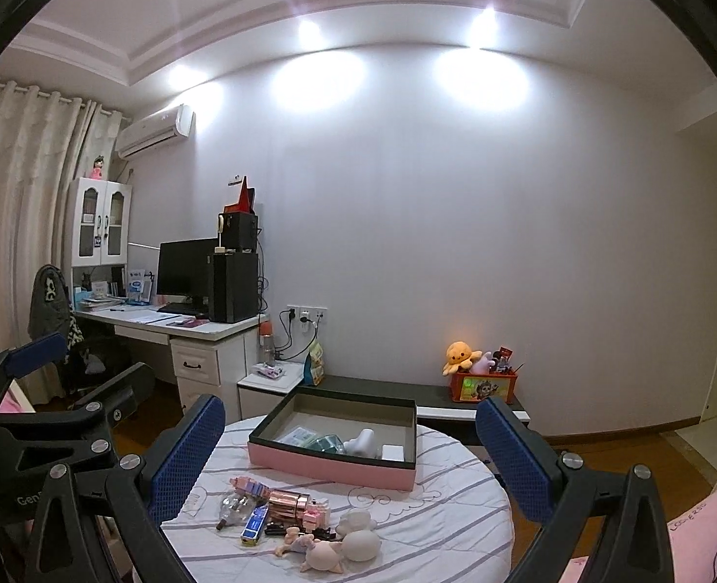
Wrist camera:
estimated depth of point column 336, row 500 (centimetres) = 36
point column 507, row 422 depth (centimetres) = 9
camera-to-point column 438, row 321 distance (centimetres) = 157
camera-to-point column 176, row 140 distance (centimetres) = 181
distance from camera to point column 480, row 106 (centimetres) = 145
